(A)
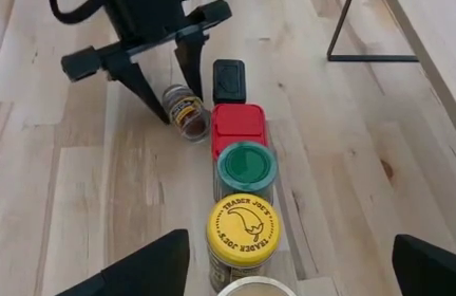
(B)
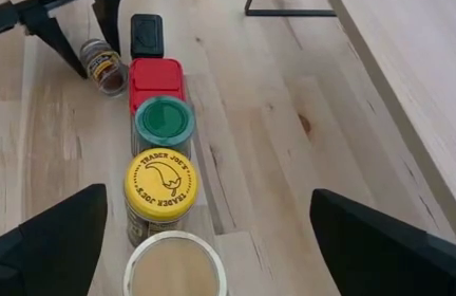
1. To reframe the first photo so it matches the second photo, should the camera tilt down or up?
Down.
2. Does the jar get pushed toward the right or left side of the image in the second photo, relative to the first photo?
Left.
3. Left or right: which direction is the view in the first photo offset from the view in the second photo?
Left.
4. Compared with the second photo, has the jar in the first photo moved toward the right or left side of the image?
Right.
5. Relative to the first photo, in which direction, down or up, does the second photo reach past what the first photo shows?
Down.
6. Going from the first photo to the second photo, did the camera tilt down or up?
Down.
